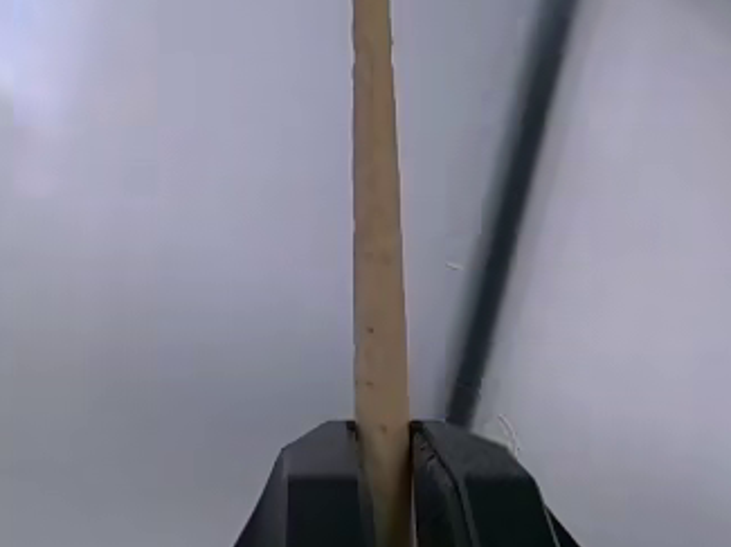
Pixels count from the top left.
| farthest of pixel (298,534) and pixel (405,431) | Pixel (405,431). |
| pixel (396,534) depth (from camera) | 3.4 inches. |
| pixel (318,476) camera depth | 3.0 inches. |
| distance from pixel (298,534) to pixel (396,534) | 0.8 inches. |
